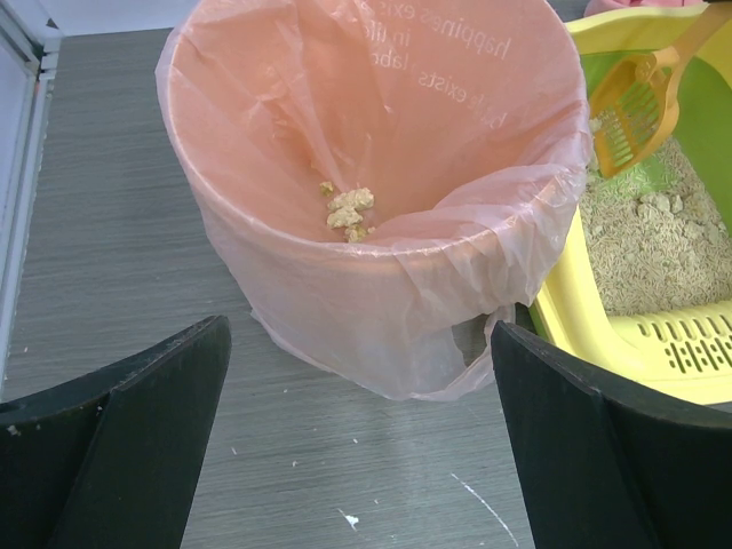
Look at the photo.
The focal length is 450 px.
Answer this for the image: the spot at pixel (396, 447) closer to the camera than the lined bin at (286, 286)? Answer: No
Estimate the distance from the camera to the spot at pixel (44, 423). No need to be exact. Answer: 6 centimetres
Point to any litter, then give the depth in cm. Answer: (658, 240), 47 centimetres
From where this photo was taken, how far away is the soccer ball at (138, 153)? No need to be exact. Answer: I can't see the soccer ball here.
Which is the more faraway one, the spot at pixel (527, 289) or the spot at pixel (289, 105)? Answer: The spot at pixel (289, 105)
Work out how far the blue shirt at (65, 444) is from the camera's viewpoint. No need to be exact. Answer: I can't find the blue shirt in this picture.
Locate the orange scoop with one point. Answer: (635, 109)
